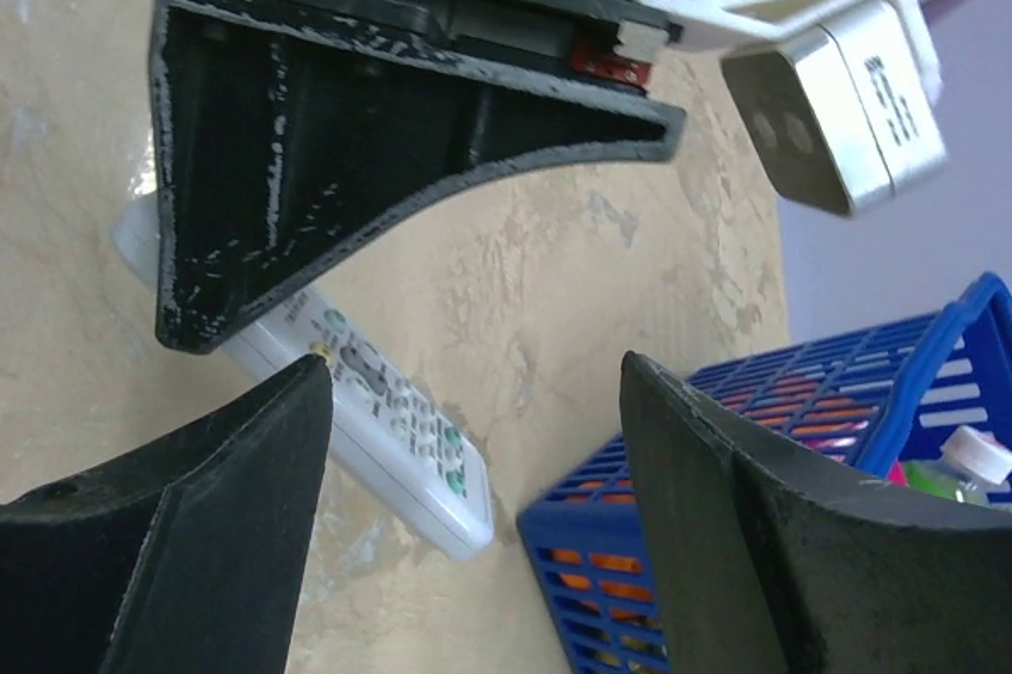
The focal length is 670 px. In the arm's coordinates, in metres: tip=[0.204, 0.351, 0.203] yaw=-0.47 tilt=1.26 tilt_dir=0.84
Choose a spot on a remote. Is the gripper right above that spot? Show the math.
Remote: at (393, 441)
Going straight down, the gripper lands at: (373, 387)
Error right in the picture ~ 0.004 m
Error up in the picture ~ -0.014 m
Picture right, in the arm's axes = (cos(yaw), sin(yaw)) = (cos(-0.47), sin(-0.47)) = (0.892, -0.453)
Picture up, in the arm's axes = (-sin(yaw), cos(yaw)) = (0.453, 0.892)
Move = error right * picture right + error up * picture up = 0.004 * (0.892, -0.453) + (-0.014) * (0.453, 0.892) = (-0.003, -0.014) m
Target = tip + move = (0.204, 0.351) + (-0.003, -0.014) = (0.201, 0.337) m
Distance to move = sqrt((-0.003)**2 + (-0.014)**2) = 0.014 m
Lined up (within 0.02 m)? 0.014 < 0.02, so yes
